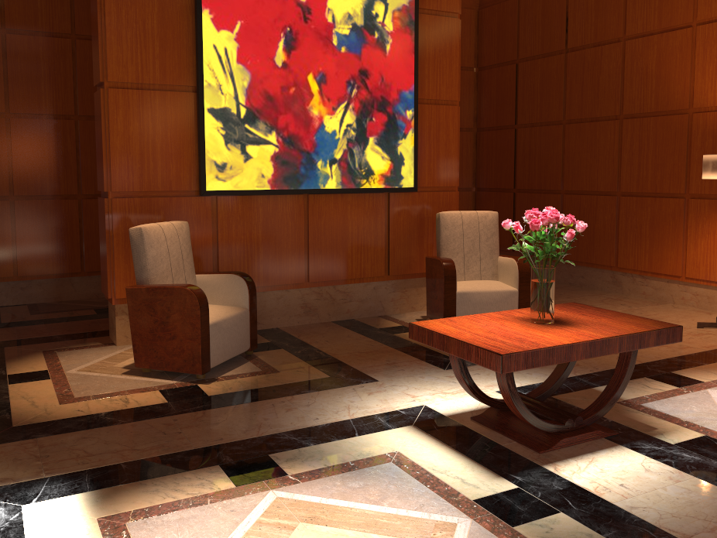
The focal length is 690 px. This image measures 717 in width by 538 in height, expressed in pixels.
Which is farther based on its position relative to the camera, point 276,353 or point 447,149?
point 447,149

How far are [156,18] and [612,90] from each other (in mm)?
4740

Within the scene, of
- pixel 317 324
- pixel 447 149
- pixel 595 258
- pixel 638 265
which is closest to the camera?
pixel 317 324

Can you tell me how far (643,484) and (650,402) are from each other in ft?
3.75

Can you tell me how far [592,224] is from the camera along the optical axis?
7.61 metres

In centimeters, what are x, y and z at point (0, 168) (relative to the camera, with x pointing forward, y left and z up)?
(655, 347, 98)

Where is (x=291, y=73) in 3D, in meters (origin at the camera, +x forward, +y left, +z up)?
(5.49, 0.54, 1.59)

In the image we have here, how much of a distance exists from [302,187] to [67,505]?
11.2 ft

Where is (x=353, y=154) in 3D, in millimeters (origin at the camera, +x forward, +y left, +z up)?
(5852, 43, 984)

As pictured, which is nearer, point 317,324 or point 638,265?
point 317,324

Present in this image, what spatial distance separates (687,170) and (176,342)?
503 centimetres

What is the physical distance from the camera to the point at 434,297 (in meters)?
5.78

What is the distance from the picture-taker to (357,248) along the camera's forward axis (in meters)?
6.06

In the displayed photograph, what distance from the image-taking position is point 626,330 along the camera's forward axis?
3.39m

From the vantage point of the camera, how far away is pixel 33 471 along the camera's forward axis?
3.03 metres

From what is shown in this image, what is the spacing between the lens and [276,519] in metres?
2.63

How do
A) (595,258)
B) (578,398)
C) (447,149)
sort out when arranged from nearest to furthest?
1. (578,398)
2. (447,149)
3. (595,258)

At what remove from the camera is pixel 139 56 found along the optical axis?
497 cm

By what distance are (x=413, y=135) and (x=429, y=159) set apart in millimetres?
312

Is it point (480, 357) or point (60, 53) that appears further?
point (60, 53)

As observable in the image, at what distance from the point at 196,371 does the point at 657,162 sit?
5.00 m

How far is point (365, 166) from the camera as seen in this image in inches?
233

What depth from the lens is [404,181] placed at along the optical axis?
614cm
